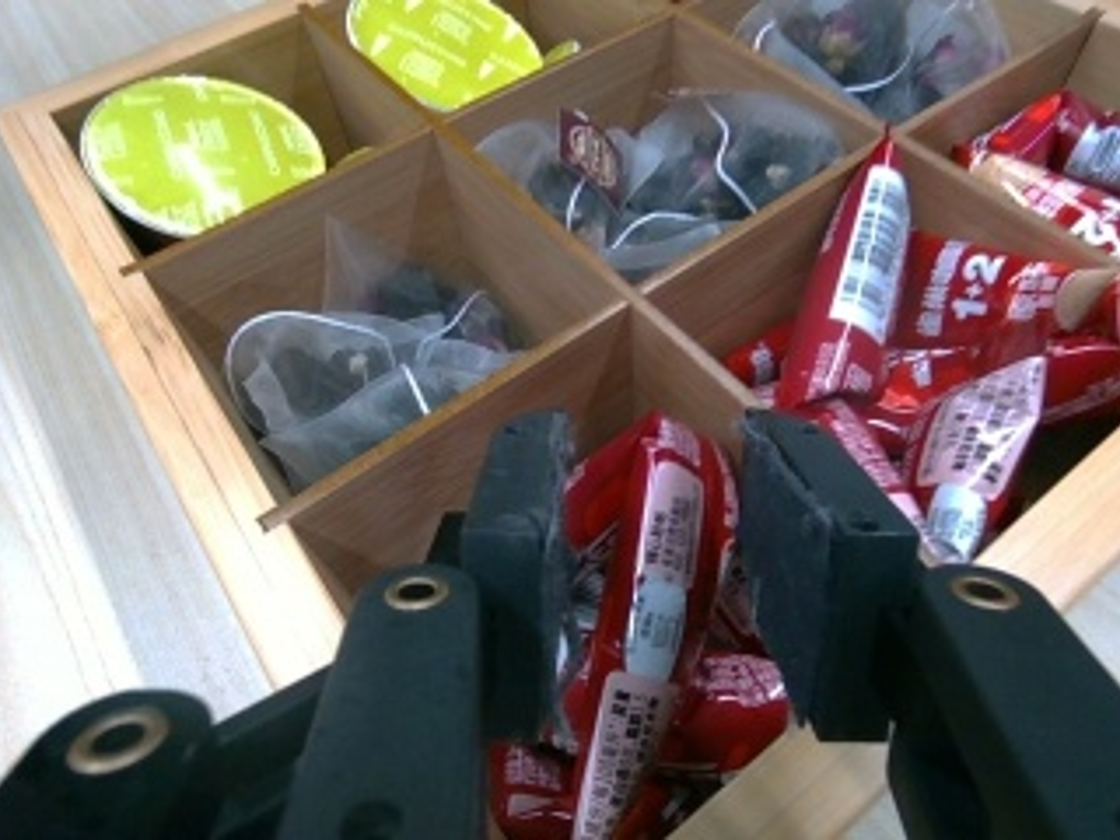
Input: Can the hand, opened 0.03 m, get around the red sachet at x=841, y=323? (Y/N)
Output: Y
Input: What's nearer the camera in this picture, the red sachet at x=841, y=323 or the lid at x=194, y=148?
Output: the red sachet
